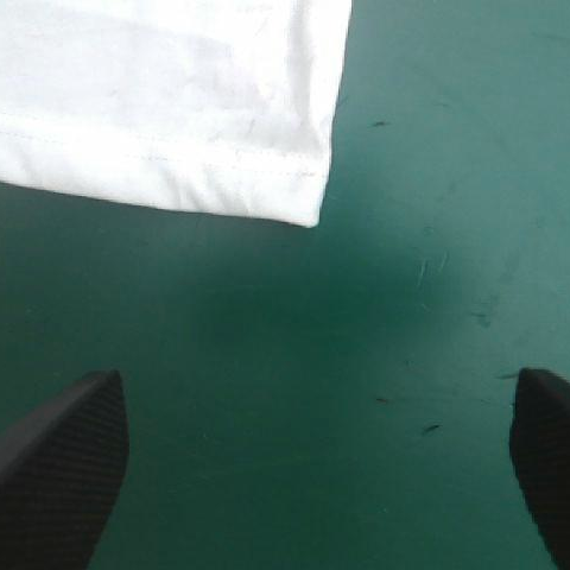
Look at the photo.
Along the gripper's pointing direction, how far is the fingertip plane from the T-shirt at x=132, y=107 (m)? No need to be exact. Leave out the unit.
0.08
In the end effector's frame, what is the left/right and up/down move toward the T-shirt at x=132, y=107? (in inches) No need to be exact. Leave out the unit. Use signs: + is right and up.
[-2, 2]
